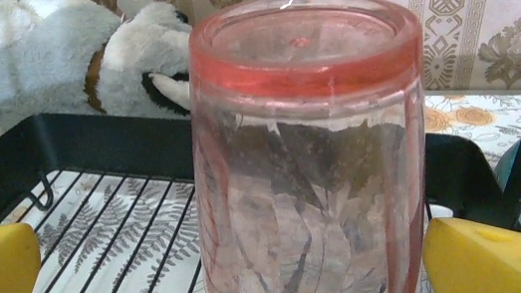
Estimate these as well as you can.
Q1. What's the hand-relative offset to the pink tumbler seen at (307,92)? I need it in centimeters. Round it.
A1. Right 2 cm, up 4 cm, forward 1 cm.

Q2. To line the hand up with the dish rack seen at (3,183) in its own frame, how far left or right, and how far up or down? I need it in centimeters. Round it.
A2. Left 14 cm, down 9 cm.

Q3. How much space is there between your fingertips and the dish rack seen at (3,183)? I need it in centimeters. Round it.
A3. About 22 cm.

